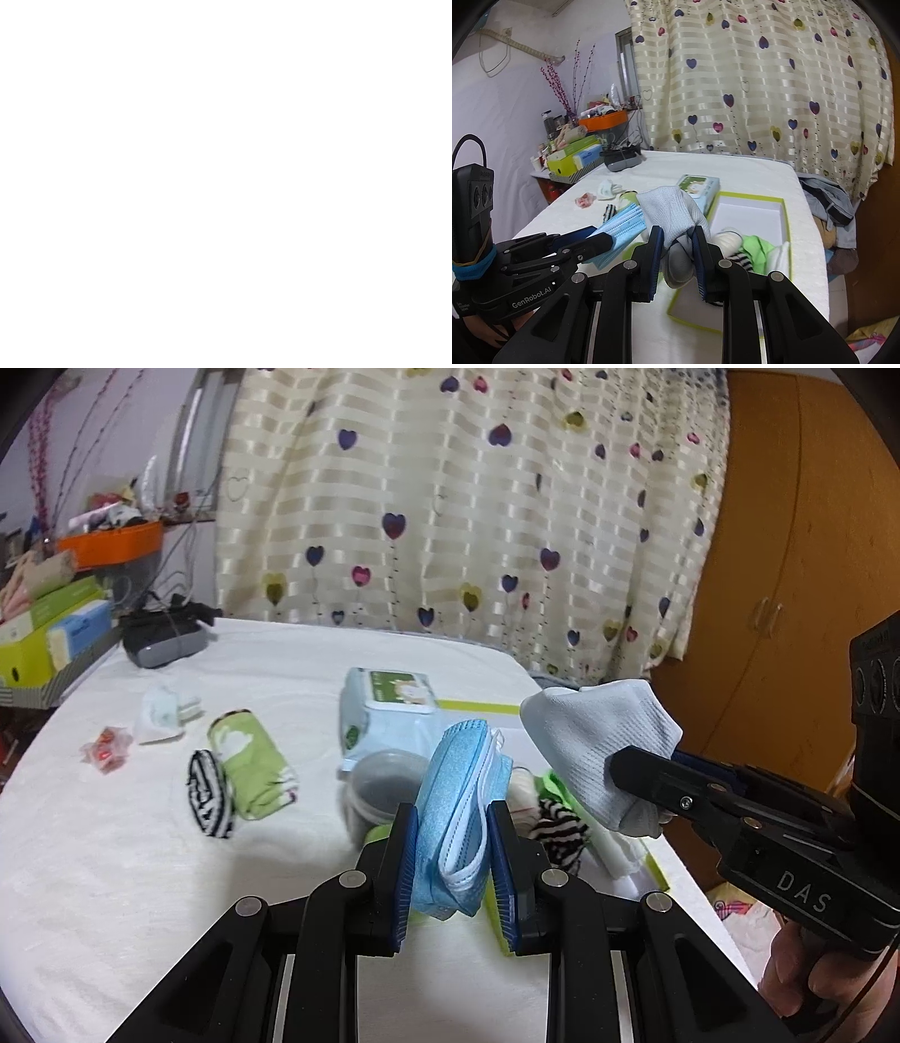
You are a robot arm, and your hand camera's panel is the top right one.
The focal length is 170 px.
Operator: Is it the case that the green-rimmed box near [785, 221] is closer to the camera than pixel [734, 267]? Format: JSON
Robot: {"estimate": false}
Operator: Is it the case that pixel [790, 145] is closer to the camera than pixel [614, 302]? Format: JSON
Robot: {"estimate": false}
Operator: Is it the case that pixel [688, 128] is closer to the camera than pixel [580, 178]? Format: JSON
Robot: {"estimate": false}
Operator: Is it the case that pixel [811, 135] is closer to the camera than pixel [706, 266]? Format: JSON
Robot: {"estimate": false}
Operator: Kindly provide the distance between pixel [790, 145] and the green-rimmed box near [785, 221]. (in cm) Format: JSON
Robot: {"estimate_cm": 54.8}
